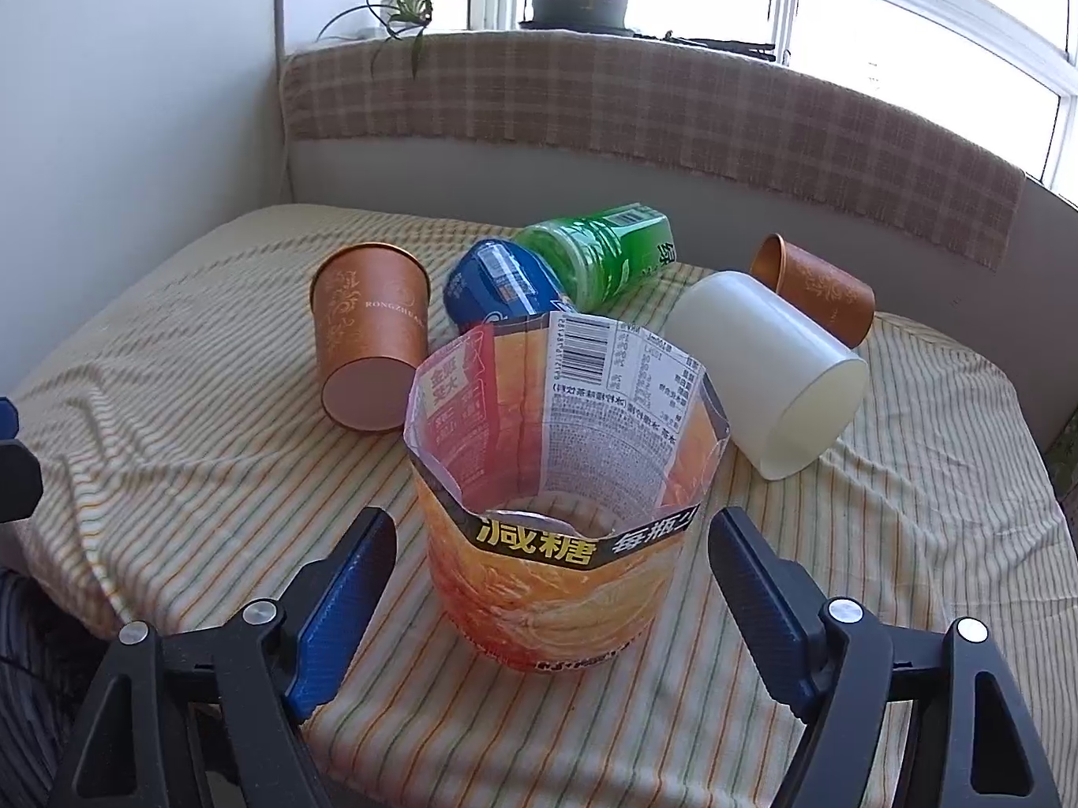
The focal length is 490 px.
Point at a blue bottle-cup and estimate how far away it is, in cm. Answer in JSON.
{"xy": [499, 276], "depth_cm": 23.4}
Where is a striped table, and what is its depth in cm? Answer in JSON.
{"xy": [166, 458], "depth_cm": 20.1}
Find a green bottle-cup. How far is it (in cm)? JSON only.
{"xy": [608, 246], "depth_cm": 29.1}
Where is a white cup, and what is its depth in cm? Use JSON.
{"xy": [775, 372], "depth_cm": 19.1}
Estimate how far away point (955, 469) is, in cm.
22.1
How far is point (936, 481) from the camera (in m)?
0.212
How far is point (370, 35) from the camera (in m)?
0.575
